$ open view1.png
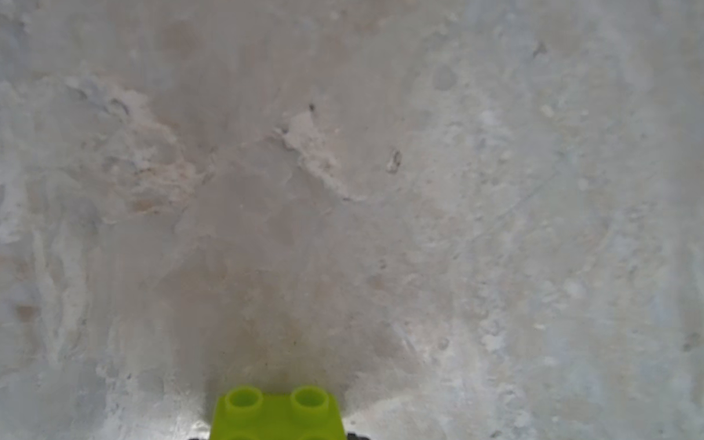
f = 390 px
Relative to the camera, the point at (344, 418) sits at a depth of 10.7 cm.
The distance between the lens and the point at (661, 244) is 11.6 cm.
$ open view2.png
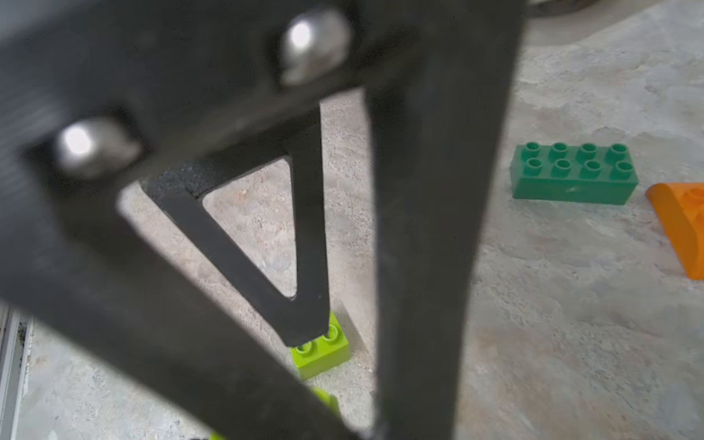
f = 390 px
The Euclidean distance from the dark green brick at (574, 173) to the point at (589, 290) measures 7.5 cm.
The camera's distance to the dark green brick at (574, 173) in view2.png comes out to 29.0 cm.
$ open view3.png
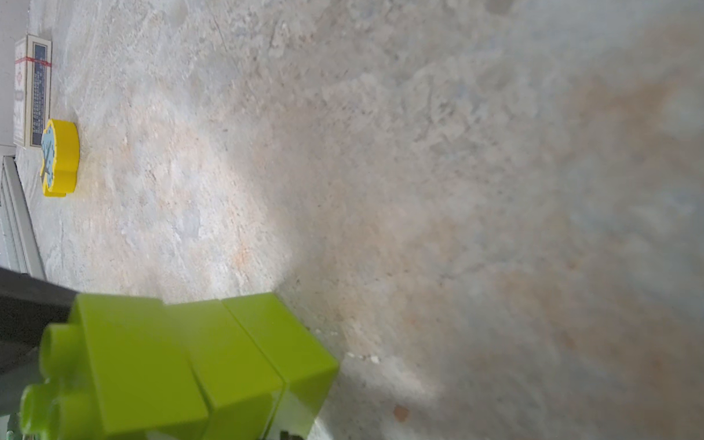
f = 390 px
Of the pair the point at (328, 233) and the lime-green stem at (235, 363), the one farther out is the point at (328, 233).
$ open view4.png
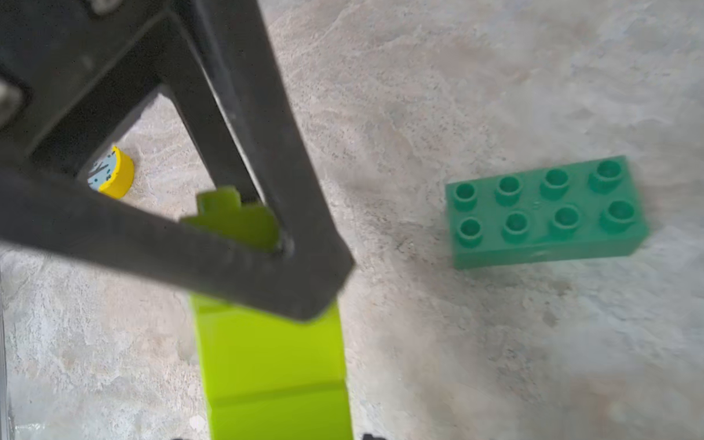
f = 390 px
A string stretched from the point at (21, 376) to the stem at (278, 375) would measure 27.0 cm.
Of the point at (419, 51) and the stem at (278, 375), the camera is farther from the point at (419, 51).
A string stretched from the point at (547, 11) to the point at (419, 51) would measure 6.6 cm.
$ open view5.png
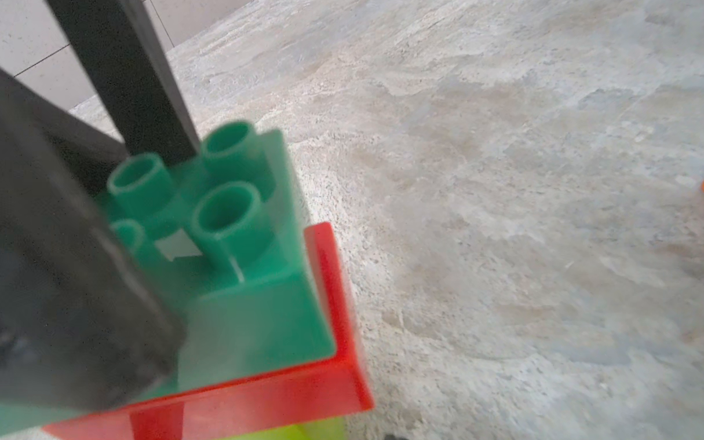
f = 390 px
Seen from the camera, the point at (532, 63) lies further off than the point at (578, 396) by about 11.5 cm.
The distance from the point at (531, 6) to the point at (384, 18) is 10.5 cm.
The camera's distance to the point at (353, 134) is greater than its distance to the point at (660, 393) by 11.6 cm.
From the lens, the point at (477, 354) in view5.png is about 14.2 cm away.
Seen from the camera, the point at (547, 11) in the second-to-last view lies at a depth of 23.9 cm.
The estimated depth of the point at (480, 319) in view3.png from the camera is 8.3 cm.
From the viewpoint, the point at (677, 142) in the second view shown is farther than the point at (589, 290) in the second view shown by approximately 7.2 cm.
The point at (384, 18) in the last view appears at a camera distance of 33.4 cm.
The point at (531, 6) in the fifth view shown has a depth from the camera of 28.4 cm.
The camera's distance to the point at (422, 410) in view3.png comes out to 9.1 cm.
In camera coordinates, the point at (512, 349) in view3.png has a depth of 8.0 cm.
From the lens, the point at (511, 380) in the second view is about 22.5 cm away.
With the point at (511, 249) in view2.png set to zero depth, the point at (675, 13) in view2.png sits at 15.9 cm.
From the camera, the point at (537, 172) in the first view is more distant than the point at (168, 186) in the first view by 2.0 cm.
